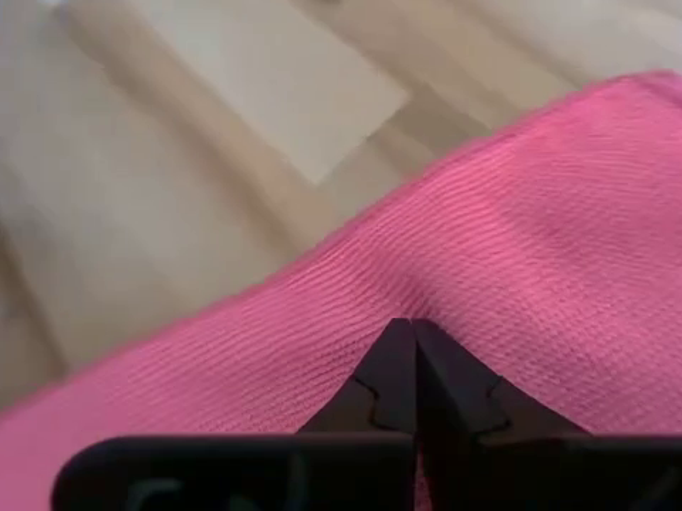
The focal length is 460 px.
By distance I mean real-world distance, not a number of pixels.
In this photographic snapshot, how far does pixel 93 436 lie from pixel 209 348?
4.2 centimetres

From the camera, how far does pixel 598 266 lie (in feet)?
0.332

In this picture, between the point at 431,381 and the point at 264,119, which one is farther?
the point at 264,119

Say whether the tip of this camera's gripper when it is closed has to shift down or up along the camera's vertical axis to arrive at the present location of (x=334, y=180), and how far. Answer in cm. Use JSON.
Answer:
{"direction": "up", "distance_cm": 4.1}

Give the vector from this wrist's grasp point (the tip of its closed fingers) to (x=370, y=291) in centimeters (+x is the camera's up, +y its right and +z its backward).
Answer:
(1.0, -1.1, -1.1)

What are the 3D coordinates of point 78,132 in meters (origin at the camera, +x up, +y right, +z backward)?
(0.047, -0.101, -0.185)

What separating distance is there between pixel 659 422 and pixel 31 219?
20.4cm

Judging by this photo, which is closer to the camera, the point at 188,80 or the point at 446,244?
the point at 446,244

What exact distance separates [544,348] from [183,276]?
104 mm

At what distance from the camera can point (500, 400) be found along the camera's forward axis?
0.066 m

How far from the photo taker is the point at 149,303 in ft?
0.475

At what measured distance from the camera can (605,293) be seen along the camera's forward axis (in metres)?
0.099

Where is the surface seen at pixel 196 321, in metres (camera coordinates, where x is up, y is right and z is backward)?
(-0.018, -0.040, -0.132)

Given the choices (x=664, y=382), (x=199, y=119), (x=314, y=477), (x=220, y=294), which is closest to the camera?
(x=314, y=477)

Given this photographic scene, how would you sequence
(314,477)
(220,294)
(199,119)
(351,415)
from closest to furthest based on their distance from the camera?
(314,477), (351,415), (220,294), (199,119)

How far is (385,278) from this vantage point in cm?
11.8

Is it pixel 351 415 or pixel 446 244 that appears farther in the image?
pixel 446 244

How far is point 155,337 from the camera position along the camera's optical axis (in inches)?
5.32

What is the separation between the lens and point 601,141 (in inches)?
4.31

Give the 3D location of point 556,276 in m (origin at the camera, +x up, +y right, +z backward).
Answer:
(-0.005, 0.050, -0.103)

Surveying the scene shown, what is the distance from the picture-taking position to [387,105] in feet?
0.455

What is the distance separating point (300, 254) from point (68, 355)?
81 millimetres

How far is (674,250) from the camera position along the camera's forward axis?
0.318 feet

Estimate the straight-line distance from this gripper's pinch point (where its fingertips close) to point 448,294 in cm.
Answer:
1.2

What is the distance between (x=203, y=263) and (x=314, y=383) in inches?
2.07

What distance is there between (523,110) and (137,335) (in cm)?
13.0

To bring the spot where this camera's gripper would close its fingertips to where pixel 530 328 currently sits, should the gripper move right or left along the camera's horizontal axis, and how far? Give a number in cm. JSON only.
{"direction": "right", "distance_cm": 2.4}
